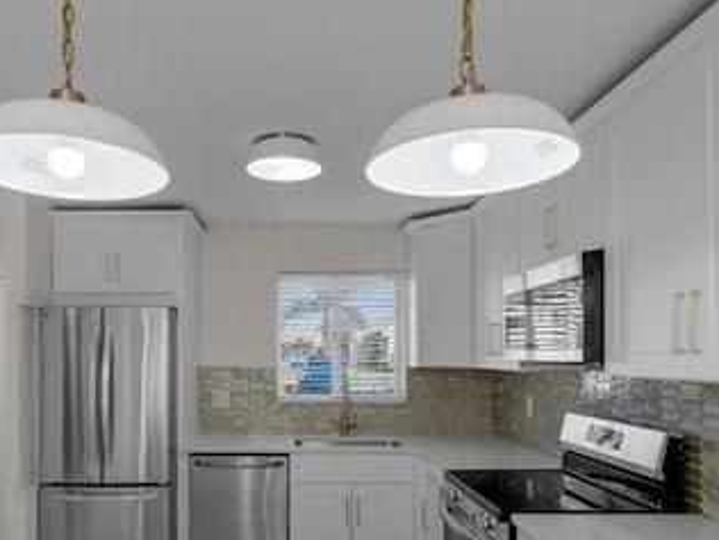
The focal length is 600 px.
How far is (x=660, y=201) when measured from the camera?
1839mm

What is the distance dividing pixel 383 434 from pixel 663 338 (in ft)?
8.69

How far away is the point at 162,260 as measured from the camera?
3.55m

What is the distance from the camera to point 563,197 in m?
2.49

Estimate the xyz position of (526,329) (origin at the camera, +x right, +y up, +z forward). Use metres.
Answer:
(0.70, -0.27, 2.70)

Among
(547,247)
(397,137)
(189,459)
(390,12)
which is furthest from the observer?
(189,459)

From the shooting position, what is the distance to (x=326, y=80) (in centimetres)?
208

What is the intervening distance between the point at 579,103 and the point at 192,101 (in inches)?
54.4

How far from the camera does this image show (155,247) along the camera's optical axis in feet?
11.7

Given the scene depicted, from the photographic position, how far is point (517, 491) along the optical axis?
94.6 inches

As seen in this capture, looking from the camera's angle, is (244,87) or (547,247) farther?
(547,247)

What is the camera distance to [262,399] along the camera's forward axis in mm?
4147

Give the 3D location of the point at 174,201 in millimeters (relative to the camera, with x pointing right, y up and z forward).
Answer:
(-1111, 390, 3518)

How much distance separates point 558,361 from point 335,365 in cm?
214

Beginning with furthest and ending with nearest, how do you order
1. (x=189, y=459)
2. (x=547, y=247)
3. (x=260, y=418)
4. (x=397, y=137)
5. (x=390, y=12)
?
(x=260, y=418)
(x=189, y=459)
(x=547, y=247)
(x=390, y=12)
(x=397, y=137)

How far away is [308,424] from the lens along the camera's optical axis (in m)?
4.13

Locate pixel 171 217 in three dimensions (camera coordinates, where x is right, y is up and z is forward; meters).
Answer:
(-1.15, 0.30, 3.59)

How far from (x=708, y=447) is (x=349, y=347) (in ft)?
8.18

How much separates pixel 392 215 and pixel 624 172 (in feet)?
6.78

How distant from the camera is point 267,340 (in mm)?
4218

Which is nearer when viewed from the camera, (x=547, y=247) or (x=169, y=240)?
(x=547, y=247)

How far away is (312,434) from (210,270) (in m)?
1.37

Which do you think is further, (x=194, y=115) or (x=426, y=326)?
(x=426, y=326)
